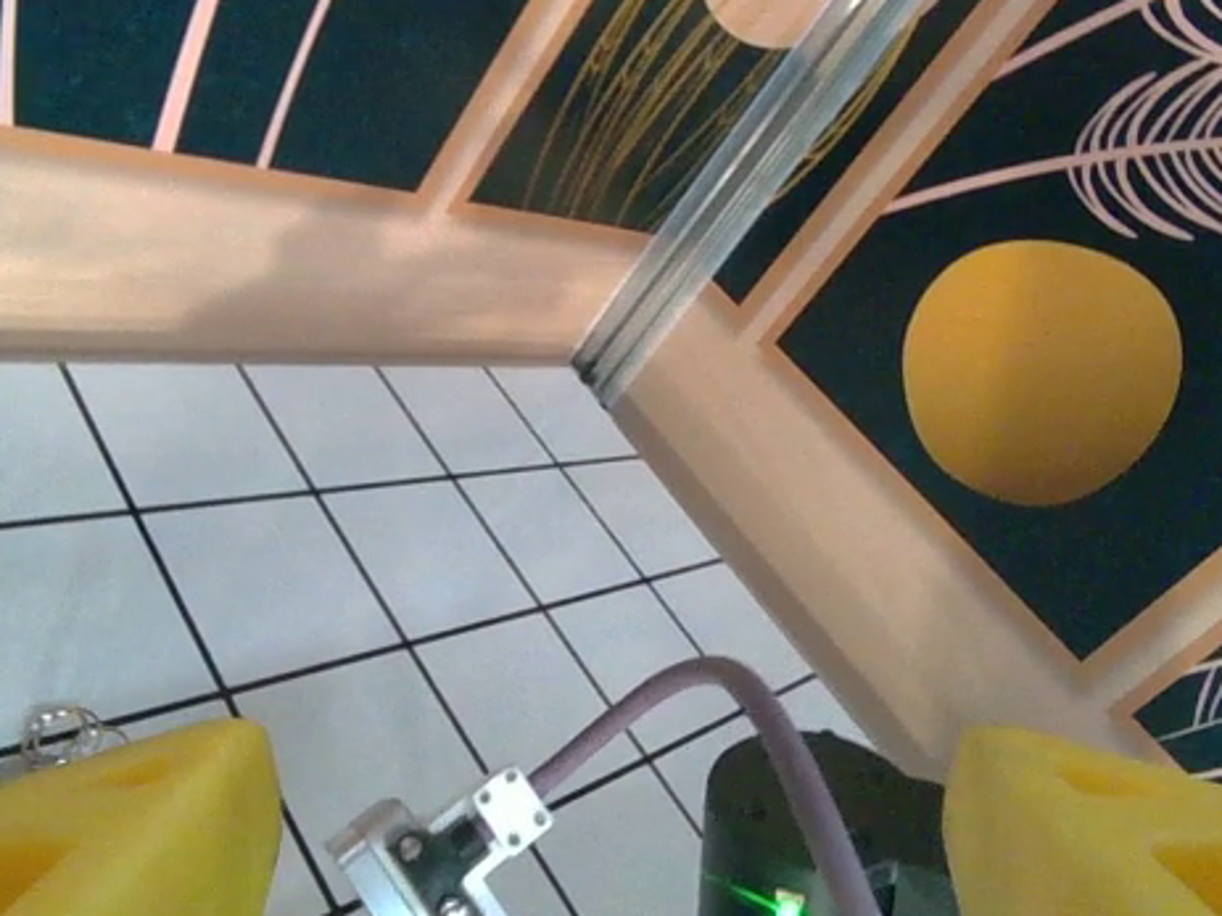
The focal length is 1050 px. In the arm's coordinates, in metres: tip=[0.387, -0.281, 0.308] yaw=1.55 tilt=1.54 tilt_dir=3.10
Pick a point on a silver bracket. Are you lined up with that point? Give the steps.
Silver bracket: pixel (431, 864)
Going straight down, the gripper lands: below the image
Gap right in the image ≈ 0.053 m
Gap up in the image ≈ 0.119 m
Image right, in the arm's axes = (cos(yaw), sin(yaw)) = (cos(1.55), sin(1.55)) = (0.021, 1.000)
Image up, in the arm's axes = (-sin(yaw), cos(yaw)) = (-1.000, 0.021)
Move = gap right * image right + gap up * image up = 0.053 * (0.021, 1.000) + 0.119 * (-1.000, 0.021) = (-0.118, 0.055) m
Target = tip + move = (0.387, -0.281) + (-0.118, 0.055) = (0.269, -0.226) m
Length of the move = sqrt((-0.118)^2 + 0.055^2) = 0.130 m
Lined up (within 0.02 m)? 0.130 >= 0.02, so no
